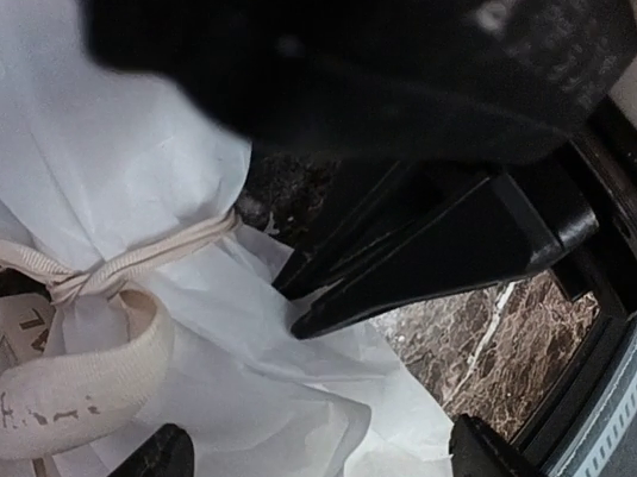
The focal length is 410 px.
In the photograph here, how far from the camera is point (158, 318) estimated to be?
85 mm

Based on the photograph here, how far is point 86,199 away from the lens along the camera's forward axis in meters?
0.085

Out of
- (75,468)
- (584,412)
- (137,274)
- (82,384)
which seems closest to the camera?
(82,384)

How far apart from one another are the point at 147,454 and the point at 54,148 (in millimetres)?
73

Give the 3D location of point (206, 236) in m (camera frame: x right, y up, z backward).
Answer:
(-0.029, 0.001, -0.103)

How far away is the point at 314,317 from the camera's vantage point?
10.8 cm

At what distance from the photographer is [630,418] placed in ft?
0.829

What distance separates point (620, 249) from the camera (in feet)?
0.239

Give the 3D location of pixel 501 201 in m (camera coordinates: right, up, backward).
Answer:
(0.035, 0.007, -0.073)

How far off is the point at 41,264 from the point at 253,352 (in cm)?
6.0

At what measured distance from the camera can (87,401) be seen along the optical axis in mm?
72

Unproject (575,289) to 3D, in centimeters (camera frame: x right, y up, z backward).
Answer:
(7.5, -1.5, -10.2)

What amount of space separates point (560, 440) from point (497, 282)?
0.229 m

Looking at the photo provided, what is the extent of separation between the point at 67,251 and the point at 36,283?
0.190 feet

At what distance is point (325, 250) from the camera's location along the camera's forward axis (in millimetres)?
110

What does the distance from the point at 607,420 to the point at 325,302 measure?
0.933ft

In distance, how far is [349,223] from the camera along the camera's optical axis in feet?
0.340

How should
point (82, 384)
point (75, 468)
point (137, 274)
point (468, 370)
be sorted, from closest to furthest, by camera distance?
point (82, 384)
point (137, 274)
point (75, 468)
point (468, 370)

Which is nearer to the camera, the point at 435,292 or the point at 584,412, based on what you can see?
the point at 435,292

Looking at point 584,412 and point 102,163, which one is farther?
point 584,412

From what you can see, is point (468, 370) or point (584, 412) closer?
point (468, 370)

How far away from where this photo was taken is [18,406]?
0.221 feet
